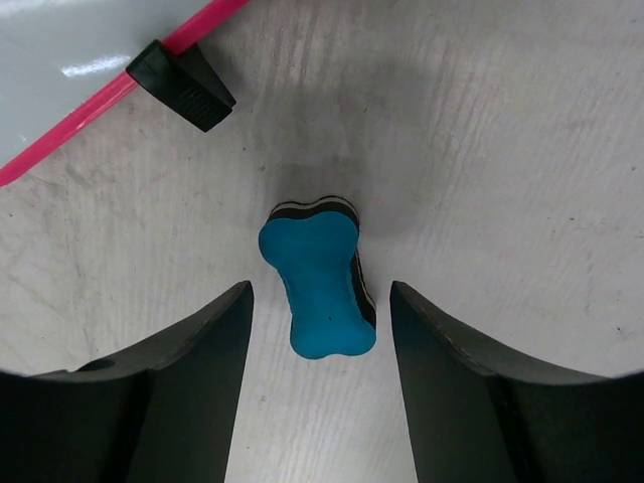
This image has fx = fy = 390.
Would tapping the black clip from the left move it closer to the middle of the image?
Yes.
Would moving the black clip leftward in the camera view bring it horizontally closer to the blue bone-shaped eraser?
No.
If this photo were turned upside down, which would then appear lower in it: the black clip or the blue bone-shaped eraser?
The black clip.
